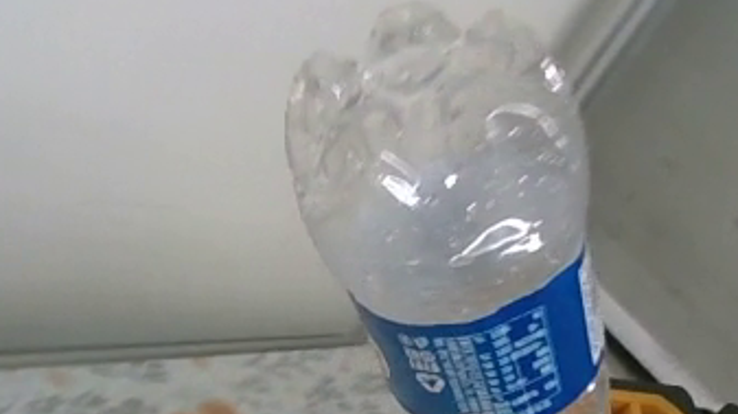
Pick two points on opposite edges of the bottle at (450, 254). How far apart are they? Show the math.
True size ≈ 5.2 cm
Opposite edges: (332, 270), (584, 236)
Apparent size = √((584 − 332)² + (270 − 236)²) = 254 px
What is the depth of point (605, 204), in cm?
95.9
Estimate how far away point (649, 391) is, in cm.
29.6
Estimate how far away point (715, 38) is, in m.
0.884
